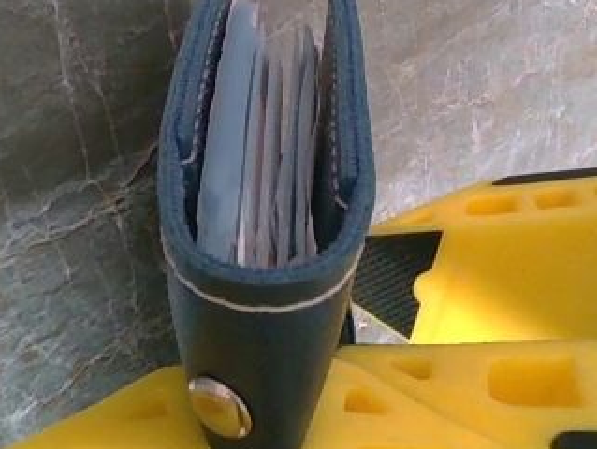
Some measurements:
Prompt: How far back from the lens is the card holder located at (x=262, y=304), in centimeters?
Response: Close to 6.0 centimeters.

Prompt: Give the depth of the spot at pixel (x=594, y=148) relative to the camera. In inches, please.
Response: It's 12.5 inches away.

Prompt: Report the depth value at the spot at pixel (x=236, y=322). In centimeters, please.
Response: 6.1 centimeters, roughly.

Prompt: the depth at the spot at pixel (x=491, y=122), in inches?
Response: The spot at pixel (x=491, y=122) sits about 9.2 inches away.

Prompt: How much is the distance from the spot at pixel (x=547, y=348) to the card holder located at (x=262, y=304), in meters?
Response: I get 0.047 meters.

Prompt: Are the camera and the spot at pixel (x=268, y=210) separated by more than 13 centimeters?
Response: No

